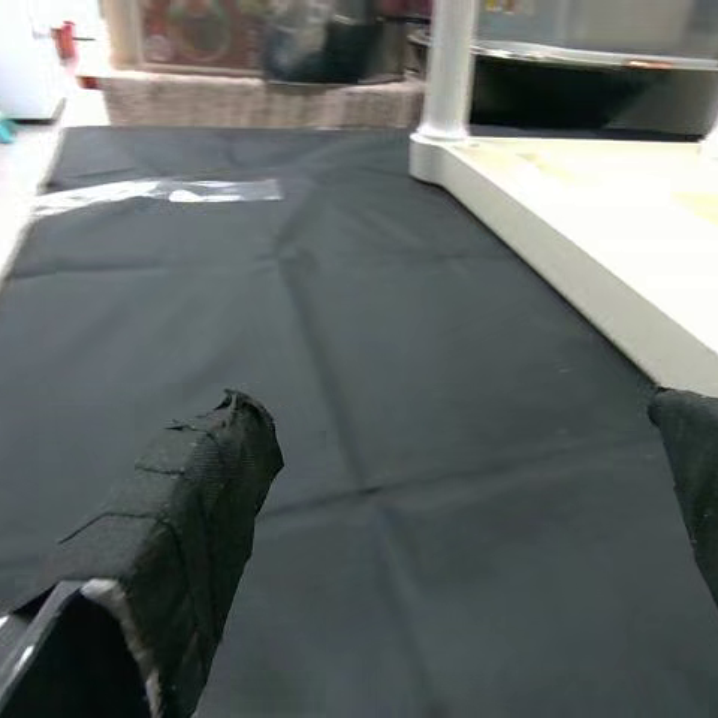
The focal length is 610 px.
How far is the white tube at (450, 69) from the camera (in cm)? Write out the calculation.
True size ≈ 3.7 cm
Opposite edges: (429, 67), (473, 72)
Apparent size = √((473 - 429)² + (72 - 67)²) = 44 px
Depth = focal length · true size / apparent size = 610 · 3.7 / 44 = 51.3 cm
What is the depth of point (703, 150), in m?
0.62
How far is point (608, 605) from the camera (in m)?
0.17
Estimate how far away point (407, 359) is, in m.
0.28
